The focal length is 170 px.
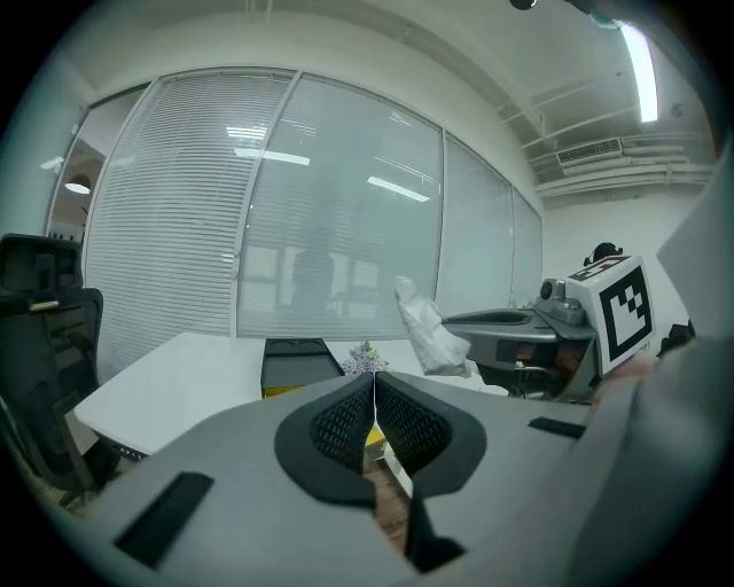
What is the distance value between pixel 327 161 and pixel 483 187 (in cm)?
128.7

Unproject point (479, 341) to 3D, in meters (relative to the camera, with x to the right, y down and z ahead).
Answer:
(0.088, 0.040, 0.122)

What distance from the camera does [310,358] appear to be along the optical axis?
47.9cm

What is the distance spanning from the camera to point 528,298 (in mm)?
1683

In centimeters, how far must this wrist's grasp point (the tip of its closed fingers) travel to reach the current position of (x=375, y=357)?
41.8

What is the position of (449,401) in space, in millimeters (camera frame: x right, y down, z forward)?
(36, 50, 66)

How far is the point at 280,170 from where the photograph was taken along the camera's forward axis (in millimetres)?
641

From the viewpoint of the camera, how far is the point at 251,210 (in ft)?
2.035

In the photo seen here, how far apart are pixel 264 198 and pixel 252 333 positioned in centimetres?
59.2

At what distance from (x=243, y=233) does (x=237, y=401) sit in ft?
2.069

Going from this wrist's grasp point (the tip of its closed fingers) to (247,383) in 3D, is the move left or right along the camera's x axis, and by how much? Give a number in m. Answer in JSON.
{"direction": "left", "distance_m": 0.341}

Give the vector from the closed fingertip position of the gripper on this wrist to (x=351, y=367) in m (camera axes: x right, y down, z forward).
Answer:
(-0.061, 0.172, 0.377)

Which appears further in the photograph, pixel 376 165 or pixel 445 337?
pixel 376 165

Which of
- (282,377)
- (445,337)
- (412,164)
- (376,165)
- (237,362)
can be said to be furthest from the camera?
(412,164)

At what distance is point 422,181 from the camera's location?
93.5 centimetres

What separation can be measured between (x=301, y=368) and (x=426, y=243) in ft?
2.971

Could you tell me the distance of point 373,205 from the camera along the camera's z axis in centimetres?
83.1

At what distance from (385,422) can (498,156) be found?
2380 mm

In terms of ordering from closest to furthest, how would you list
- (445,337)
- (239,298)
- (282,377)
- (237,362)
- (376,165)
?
(445,337) → (282,377) → (237,362) → (239,298) → (376,165)

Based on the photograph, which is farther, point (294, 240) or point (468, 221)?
point (468, 221)

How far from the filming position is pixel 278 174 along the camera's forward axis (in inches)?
25.25

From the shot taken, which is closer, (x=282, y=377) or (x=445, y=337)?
(x=445, y=337)

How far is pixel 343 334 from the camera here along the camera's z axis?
2.752 feet

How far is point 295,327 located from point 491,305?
1513 millimetres

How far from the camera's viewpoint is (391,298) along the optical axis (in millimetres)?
924

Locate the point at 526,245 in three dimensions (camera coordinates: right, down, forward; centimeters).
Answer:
(185.0, -53.8, 158.5)

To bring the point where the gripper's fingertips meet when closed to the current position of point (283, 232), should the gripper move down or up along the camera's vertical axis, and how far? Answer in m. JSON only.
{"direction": "up", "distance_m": 0.312}
